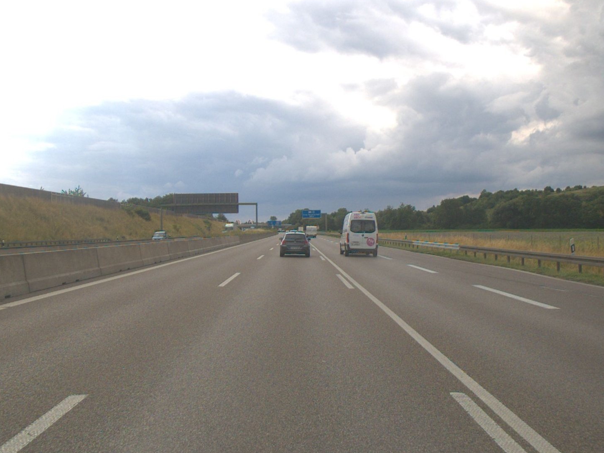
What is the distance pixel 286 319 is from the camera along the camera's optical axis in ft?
39.9

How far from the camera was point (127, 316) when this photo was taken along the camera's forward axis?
40.6ft

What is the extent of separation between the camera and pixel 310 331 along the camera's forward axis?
422 inches

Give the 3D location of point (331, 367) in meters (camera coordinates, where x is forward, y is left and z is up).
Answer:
(7.93, -0.35, -1.58)

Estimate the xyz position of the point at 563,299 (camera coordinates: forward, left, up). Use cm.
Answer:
(1626, -633, -170)

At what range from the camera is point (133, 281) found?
20.8 meters

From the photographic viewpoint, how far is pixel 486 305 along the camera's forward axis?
15.0 metres

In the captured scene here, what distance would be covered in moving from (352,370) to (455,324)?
448cm

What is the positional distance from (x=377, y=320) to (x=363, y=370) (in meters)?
4.49

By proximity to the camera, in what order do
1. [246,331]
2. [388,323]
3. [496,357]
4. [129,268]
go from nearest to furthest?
[496,357], [246,331], [388,323], [129,268]

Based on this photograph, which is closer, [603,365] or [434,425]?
[434,425]

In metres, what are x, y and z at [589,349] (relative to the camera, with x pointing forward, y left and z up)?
(9.28, -3.98, -1.62)

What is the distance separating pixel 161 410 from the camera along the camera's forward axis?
5955mm

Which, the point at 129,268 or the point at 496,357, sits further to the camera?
the point at 129,268

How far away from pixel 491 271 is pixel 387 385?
2189 cm

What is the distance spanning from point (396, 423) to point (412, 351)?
3448 millimetres

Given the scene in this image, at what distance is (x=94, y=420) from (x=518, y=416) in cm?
364

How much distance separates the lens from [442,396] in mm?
6499

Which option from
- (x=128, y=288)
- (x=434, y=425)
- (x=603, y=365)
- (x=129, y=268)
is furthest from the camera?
(x=129, y=268)

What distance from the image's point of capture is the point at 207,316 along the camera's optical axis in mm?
12337

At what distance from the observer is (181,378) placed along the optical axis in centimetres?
730

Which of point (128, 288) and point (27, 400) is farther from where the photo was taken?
point (128, 288)

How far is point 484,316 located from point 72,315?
25.5ft
